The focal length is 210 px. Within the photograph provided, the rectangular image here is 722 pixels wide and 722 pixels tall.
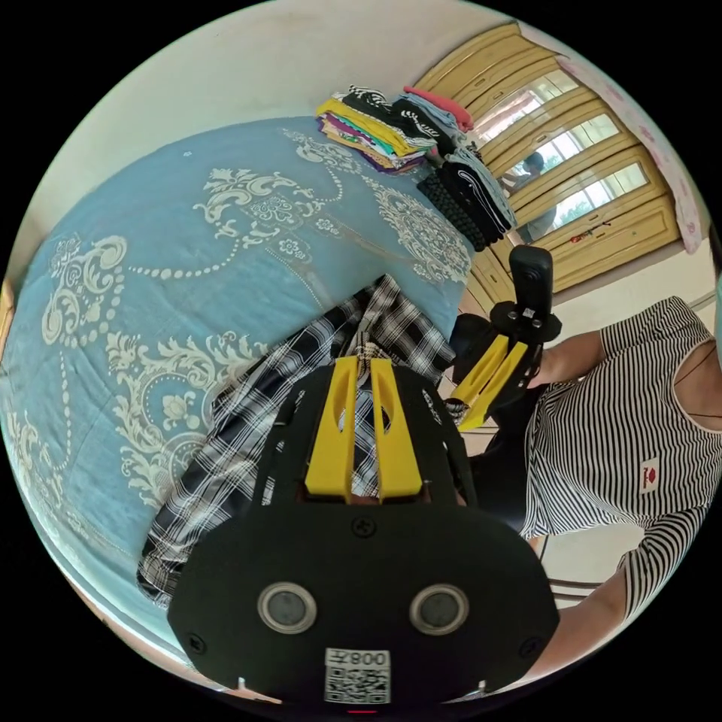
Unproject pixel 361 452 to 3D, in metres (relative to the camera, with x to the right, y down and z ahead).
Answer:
(-0.008, 0.151, 0.365)

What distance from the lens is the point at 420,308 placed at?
0.57 meters

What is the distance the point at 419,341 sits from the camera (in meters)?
0.52

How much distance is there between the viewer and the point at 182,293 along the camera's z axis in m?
0.29

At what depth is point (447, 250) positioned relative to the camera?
74.7 centimetres

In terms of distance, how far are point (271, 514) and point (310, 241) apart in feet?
1.76

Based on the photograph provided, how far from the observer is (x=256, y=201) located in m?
0.39

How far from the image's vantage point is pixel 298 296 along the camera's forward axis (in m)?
0.41

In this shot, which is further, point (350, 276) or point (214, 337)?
point (350, 276)

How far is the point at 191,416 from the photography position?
26.9cm

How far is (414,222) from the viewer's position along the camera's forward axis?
2.244 feet

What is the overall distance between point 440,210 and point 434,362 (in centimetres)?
83.1

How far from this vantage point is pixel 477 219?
0.81m

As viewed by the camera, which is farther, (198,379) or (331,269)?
(331,269)

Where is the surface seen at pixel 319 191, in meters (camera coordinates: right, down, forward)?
(-0.139, -0.526, 0.497)

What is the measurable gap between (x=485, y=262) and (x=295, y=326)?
2156mm

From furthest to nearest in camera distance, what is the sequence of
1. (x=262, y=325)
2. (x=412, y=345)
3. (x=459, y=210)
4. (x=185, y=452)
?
(x=459, y=210)
(x=412, y=345)
(x=262, y=325)
(x=185, y=452)

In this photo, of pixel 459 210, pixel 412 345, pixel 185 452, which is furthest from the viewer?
pixel 459 210

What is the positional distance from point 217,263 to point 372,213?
0.50 m

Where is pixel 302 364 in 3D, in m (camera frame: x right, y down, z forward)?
(-0.111, -0.006, 0.364)

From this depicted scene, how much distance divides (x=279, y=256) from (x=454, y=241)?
78.5cm

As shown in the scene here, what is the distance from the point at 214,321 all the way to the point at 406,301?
44.0cm

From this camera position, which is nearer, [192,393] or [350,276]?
[192,393]
